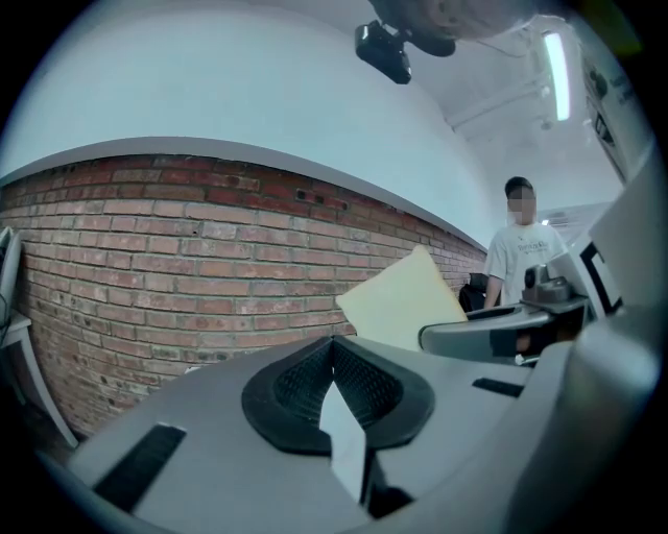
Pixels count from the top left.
[request] I'd like the distance from the camera to the spot at x=304, y=367. I need it in inches. Format: JSON
[reply] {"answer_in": 3.0}
[request] How far does the spot at x=341, y=161 lie from the point of view of this shot? I need it in inches. Format: JSON
[reply] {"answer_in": 18.4}
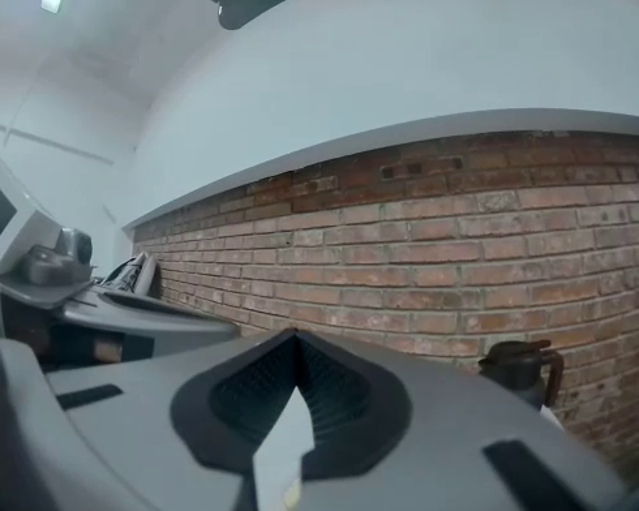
[request] I'd like the distance from the camera to the spot at x=320, y=123. I need it in inches. Format: JSON
[reply] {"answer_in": 17.8}
[request] How far does the spot at x=271, y=271 lie from the point of view of this shot? I need it in inches. Format: JSON
[reply] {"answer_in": 26.4}
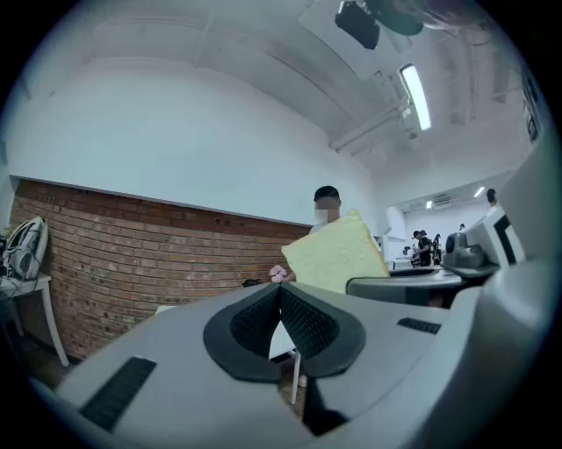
[request] I'd like the distance from the camera to the spot at x=389, y=163. I need it in inches. Format: JSON
[reply] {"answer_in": 107.6}
[request] How far does the spot at x=383, y=227 lie from the point of view of this shot? I need it in inches. Format: JSON
[reply] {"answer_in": 104.2}
